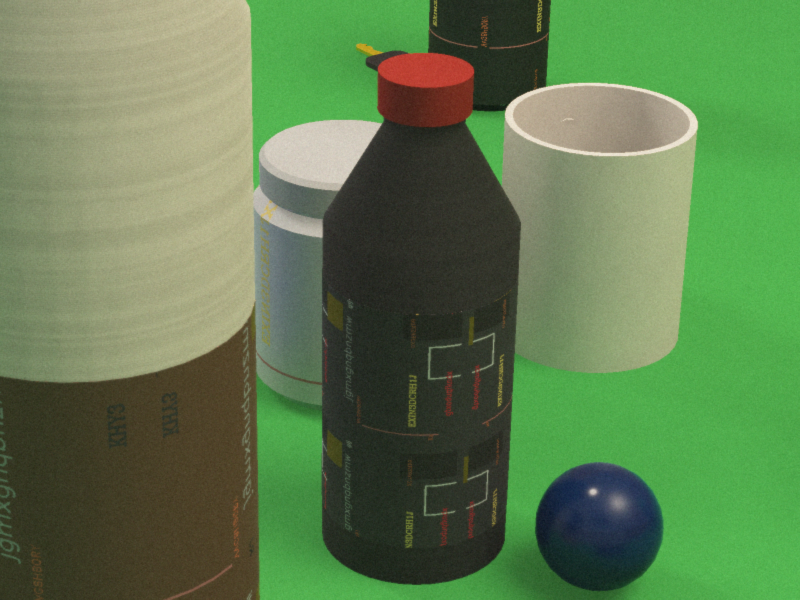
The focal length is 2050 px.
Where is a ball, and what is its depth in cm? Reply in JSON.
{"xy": [599, 526], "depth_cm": 66.3}
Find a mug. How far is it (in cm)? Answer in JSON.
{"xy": [599, 223], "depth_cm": 79.0}
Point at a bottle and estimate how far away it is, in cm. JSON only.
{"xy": [418, 338], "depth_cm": 64.6}
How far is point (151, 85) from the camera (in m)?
0.467
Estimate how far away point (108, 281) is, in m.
0.484
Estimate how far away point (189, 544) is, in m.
0.529
